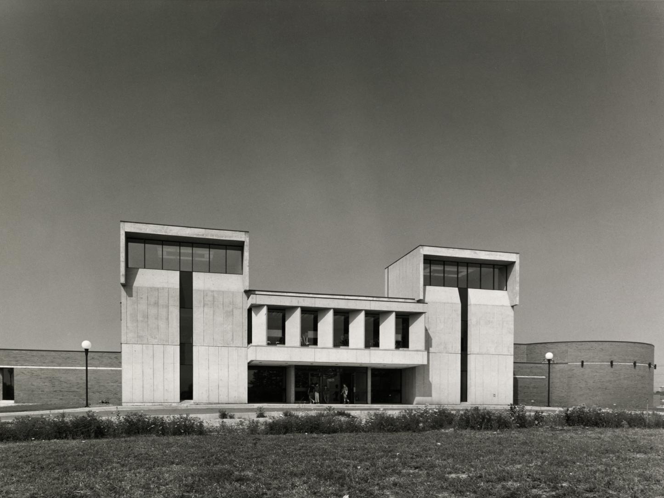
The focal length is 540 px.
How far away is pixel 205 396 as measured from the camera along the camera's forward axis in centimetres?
3547

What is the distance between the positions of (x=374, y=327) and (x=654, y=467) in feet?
95.2

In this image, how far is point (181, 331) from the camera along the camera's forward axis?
118 feet

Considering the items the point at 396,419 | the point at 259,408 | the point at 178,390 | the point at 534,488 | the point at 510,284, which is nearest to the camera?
the point at 534,488

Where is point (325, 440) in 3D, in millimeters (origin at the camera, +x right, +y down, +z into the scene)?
(-191, 5441, 15436)

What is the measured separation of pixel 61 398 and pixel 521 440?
3550 cm

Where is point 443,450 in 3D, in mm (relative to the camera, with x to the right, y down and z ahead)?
(2735, 4949, 13333)

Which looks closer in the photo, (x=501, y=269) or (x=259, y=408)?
(x=259, y=408)

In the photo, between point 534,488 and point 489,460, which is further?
point 489,460

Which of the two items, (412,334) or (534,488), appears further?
(412,334)

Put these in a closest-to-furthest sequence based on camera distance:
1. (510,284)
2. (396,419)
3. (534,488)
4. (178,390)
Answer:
(534,488)
(396,419)
(178,390)
(510,284)

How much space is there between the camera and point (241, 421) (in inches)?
779

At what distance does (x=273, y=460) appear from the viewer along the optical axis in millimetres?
11796

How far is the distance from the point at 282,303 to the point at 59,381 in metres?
18.2

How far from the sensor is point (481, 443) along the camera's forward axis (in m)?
14.6

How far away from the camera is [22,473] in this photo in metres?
10.5

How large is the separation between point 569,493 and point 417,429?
368 inches

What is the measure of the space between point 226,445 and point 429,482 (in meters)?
6.17

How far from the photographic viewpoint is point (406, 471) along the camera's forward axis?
10.8 meters

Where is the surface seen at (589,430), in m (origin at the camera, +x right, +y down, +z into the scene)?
(8.91, 6.31, 18.81)

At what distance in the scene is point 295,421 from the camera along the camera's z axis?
58.9ft

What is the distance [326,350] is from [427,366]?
8.20 m

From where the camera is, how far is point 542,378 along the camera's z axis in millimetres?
47396
